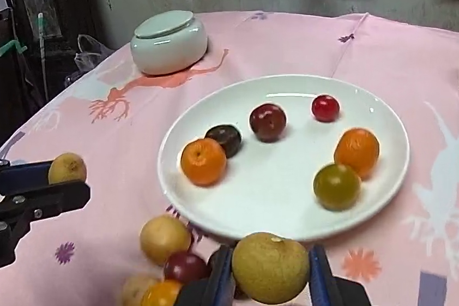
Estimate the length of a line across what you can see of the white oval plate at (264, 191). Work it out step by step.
Physical size ~ 25.2 cm
Edges: (158, 154), (409, 160)
Size in the image = sqrt((409 - 158)**2 + (160 - 154)**2) = 251 px
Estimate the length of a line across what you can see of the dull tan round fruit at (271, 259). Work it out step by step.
Physical size ~ 2.3 cm
Edges: (259, 301), (279, 236)
Size in the image = sqrt((279 - 259)**2 + (301 - 236)**2) = 68 px
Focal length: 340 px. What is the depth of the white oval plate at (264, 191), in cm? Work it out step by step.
Distance from the camera = focal length * physical size / size in the image = 340 * 25.2 / 251 = 34.1 cm
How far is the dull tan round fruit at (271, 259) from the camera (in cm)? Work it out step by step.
Distance from the camera = focal length * physical size / size in the image = 340 * 2.3 / 68 = 11.5 cm
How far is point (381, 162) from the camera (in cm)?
32.7
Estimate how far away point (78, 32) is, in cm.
126.0
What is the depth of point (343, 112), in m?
0.394
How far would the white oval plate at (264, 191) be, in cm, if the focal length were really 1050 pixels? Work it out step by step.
Distance from the camera = focal length * physical size / size in the image = 1050 * 25.2 / 251 = 105.4 cm
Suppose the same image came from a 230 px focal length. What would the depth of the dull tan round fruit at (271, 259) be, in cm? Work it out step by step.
Distance from the camera = focal length * physical size / size in the image = 230 * 2.3 / 68 = 7.8 cm
